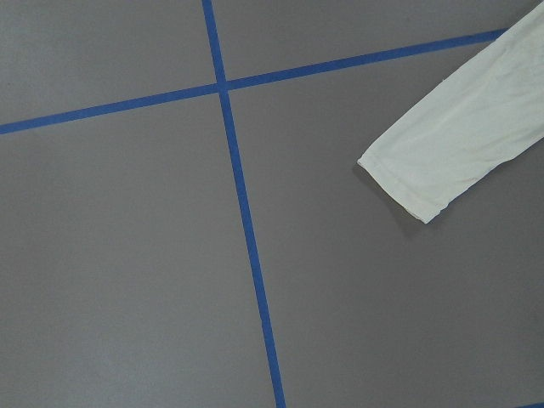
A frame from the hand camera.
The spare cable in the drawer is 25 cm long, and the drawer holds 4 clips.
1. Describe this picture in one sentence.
A piece of pale, cloth-like material extends in from the upper right over a plain grey surface marked with straight blue lines.
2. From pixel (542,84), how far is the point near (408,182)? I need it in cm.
17.2
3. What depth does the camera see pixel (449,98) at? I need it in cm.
41.2
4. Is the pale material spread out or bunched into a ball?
It is spread out and mostly flat.
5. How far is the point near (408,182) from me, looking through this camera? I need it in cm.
41.2
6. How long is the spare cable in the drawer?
25 cm
